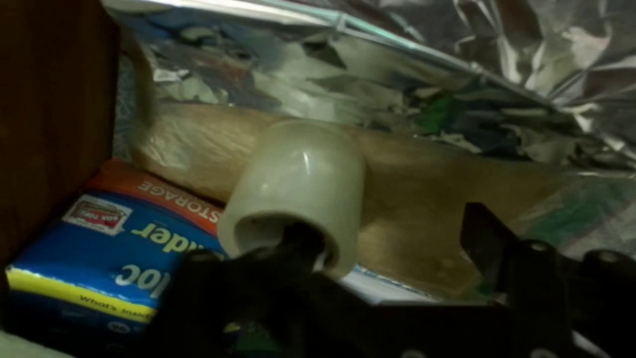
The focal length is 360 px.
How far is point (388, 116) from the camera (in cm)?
13.2
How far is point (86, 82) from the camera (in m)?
0.148
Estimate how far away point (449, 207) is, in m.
0.181
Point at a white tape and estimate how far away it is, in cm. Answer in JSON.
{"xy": [310, 174], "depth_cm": 14.0}
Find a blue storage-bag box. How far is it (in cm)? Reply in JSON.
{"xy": [105, 243], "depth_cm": 16.5}
